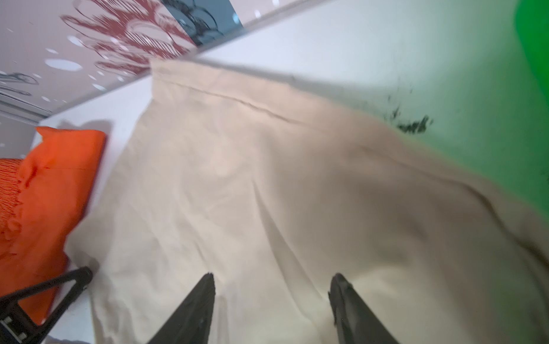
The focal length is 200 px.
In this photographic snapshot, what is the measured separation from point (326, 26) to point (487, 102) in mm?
145

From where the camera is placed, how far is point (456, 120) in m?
0.136

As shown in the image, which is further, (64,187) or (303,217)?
(64,187)

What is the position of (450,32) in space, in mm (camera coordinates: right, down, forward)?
(132, -98, 149)

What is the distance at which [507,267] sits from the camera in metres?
0.112

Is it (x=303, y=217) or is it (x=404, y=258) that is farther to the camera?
(x=303, y=217)

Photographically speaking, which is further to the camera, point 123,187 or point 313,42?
point 123,187

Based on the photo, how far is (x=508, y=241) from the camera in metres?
0.114

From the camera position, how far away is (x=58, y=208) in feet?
1.007

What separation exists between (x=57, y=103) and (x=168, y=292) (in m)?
0.592

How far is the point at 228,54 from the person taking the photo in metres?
0.249

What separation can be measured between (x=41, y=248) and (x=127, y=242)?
0.165m

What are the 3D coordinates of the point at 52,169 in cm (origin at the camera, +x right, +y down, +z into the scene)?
(-37.9, -0.4, 33.4)

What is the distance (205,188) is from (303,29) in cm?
18.9

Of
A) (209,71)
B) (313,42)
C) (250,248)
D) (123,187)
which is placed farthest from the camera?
(123,187)

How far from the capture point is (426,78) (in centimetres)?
14.9

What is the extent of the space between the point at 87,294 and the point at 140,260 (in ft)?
0.356

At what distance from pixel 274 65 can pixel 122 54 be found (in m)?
0.309

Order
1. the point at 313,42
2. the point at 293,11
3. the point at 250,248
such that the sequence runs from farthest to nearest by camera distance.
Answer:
the point at 293,11
the point at 313,42
the point at 250,248

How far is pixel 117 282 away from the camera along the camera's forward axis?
24.2 centimetres

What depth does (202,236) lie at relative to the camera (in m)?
0.203

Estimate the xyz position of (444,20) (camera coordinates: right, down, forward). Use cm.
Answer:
(13.2, -10.9, 15.3)

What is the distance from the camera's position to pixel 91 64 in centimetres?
36.8
